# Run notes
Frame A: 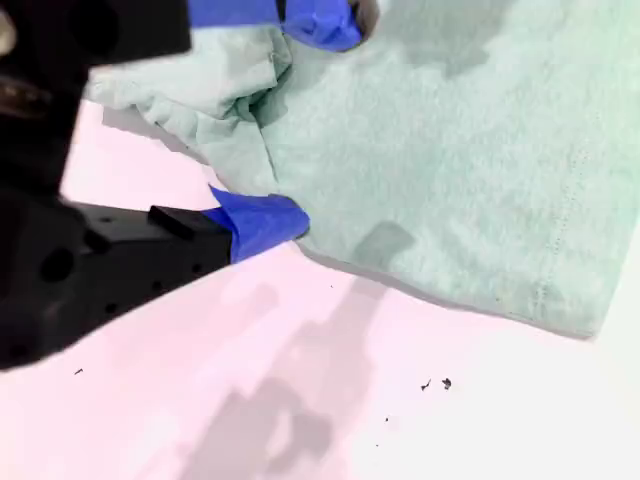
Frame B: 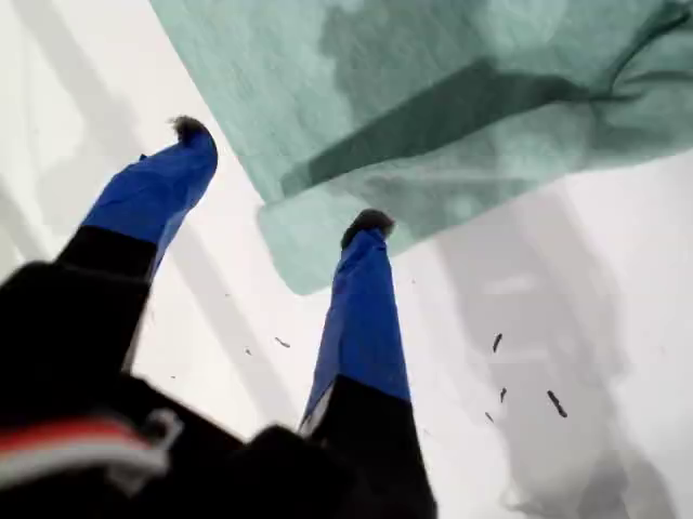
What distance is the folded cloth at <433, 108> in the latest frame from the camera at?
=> 0.226 m
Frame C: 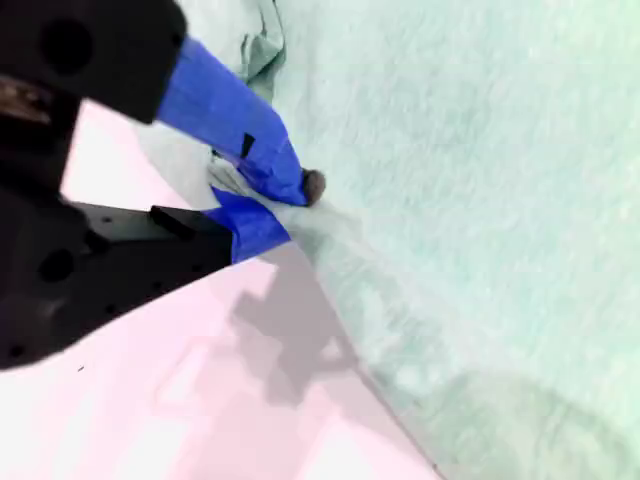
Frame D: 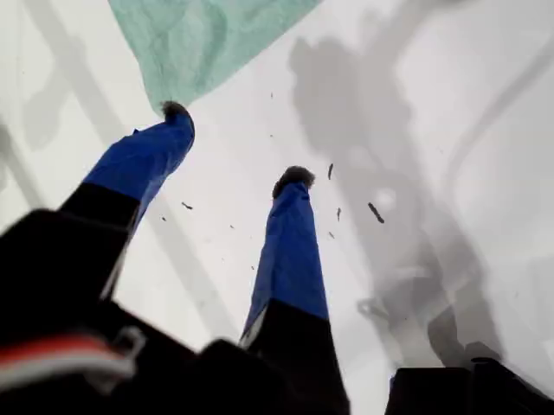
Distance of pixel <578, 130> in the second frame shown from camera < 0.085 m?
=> no
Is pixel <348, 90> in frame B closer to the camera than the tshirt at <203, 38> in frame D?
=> yes
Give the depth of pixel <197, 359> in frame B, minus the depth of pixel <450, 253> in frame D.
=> 0.107 m
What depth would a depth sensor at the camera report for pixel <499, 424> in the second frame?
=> 0.284 m
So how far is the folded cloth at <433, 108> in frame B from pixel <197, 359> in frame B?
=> 0.240 m
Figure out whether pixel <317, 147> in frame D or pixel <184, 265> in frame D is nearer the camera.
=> pixel <317, 147> in frame D
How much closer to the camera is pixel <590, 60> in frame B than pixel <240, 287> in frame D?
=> 0.152 m
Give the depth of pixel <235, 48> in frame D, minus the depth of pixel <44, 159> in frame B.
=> -0.058 m
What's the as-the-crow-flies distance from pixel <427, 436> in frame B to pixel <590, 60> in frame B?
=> 0.214 m
